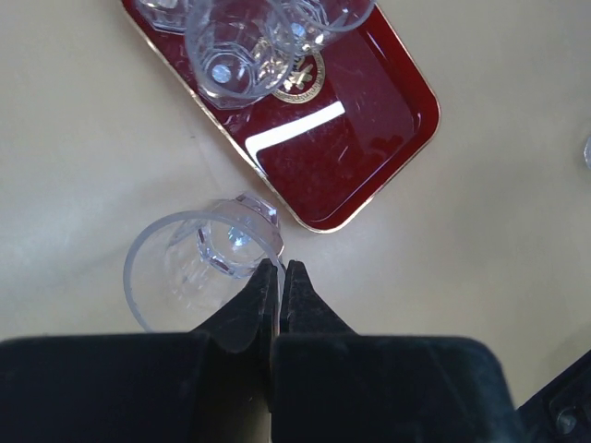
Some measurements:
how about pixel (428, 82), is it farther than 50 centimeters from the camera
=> Nope.
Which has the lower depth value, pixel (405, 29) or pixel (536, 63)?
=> pixel (405, 29)
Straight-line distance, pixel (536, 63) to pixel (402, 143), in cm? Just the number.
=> 18.9
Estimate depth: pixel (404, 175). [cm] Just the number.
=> 32.9
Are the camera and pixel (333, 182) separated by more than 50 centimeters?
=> Nope.
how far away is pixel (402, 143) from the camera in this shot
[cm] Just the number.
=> 32.1
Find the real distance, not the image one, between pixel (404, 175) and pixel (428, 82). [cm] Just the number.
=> 8.2
